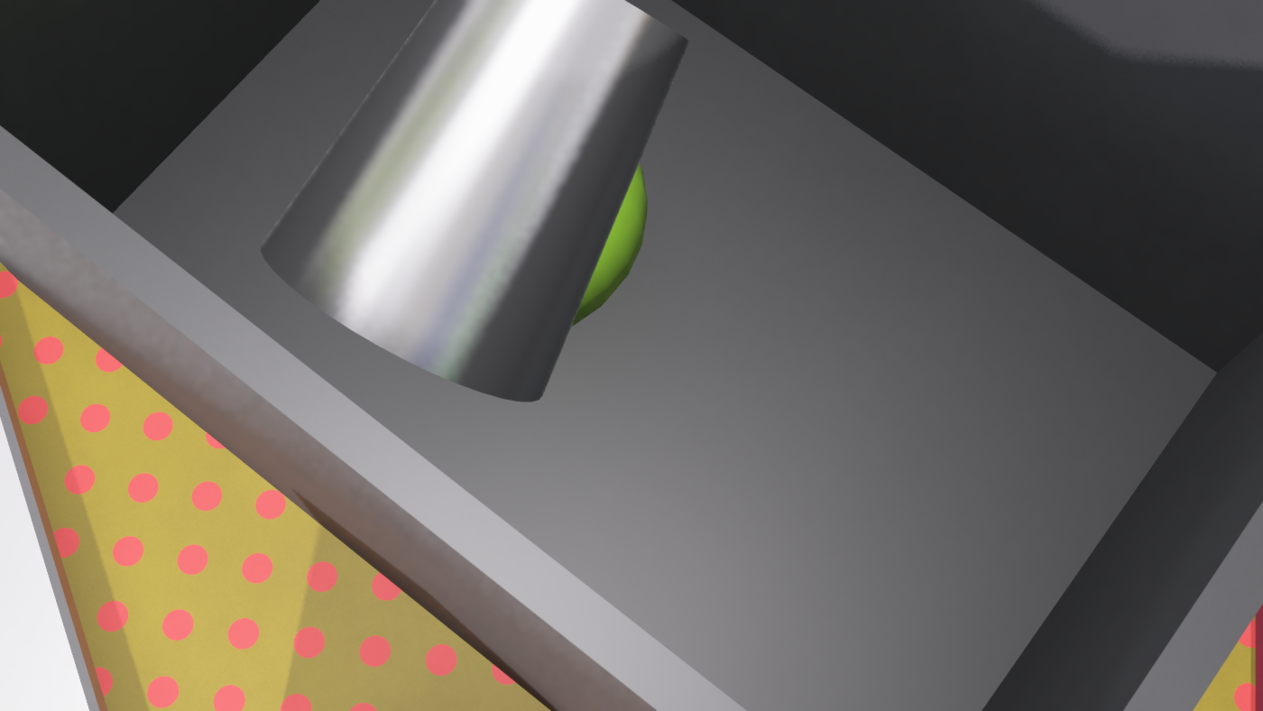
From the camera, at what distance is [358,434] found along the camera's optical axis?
0.271m

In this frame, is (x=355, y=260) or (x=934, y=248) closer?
(x=355, y=260)

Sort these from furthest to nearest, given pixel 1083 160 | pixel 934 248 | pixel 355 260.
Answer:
1. pixel 934 248
2. pixel 1083 160
3. pixel 355 260

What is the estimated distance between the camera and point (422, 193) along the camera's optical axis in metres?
0.327

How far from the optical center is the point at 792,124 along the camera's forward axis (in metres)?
0.477

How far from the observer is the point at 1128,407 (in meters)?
0.449

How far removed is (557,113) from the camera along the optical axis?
327 mm

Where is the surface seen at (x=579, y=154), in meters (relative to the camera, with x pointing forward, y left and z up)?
(0.332, 0.011, 0.042)

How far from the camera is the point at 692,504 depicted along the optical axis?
17.27 inches

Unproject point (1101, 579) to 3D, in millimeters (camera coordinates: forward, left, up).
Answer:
(383, -114, -54)

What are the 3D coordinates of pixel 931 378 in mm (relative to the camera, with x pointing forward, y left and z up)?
(451, -86, -7)

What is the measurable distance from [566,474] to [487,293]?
120 mm

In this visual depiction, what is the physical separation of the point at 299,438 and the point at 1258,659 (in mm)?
929

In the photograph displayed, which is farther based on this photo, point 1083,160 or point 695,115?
point 695,115

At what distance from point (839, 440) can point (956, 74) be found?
4.15 inches

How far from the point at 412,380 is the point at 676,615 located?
0.100 metres

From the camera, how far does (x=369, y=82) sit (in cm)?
48.1

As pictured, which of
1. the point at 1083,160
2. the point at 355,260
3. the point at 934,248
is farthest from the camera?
the point at 934,248

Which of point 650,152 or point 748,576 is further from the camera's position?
point 650,152

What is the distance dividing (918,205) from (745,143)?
5.5 centimetres

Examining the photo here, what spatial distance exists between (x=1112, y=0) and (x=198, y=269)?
0.861 ft

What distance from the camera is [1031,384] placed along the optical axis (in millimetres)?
451

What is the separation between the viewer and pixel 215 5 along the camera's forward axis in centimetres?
44.4
